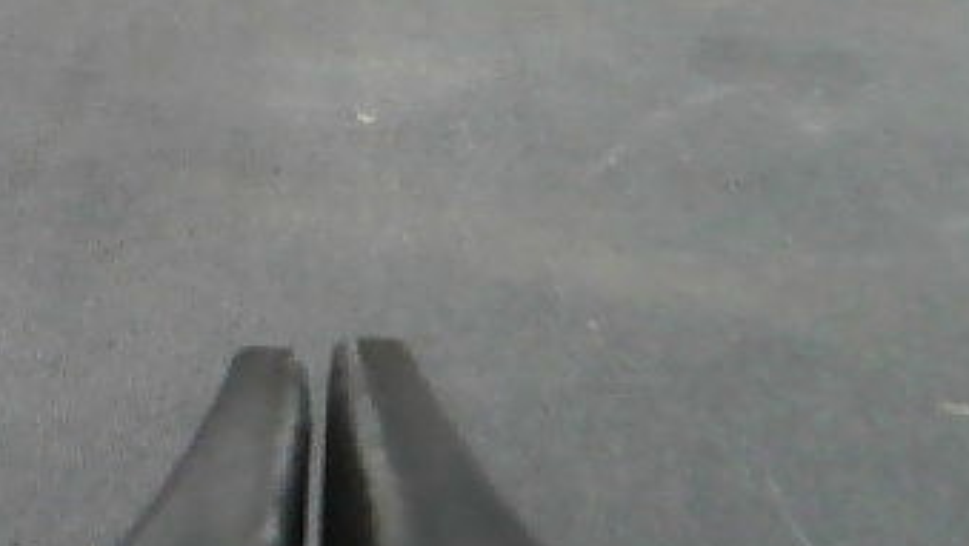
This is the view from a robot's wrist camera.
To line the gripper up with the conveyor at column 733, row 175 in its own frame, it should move 14.1 cm to the right and 13.1 cm down.
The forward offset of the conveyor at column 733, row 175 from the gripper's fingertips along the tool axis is 32.4 cm.
